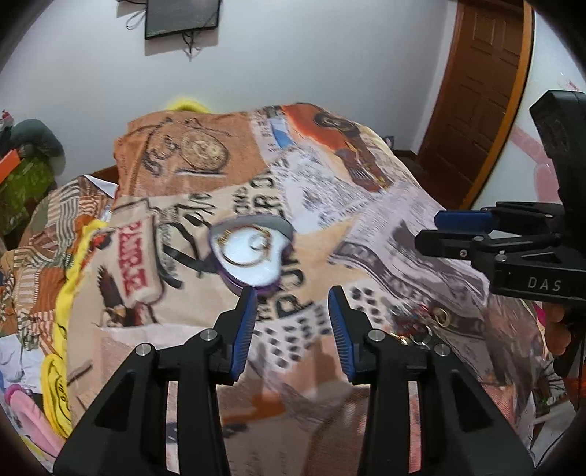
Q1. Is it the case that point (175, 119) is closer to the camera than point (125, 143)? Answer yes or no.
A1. no

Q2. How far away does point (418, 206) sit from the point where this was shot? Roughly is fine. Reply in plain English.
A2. 37 centimeters or so.

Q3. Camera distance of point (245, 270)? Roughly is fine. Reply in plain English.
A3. 23 centimeters or so.

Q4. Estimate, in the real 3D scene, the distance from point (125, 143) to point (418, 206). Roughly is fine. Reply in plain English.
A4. About 66 centimeters.

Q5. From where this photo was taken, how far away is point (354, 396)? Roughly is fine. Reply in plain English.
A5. Roughly 13 centimeters from the viewpoint.

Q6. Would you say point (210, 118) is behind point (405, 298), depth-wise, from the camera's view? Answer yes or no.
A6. yes

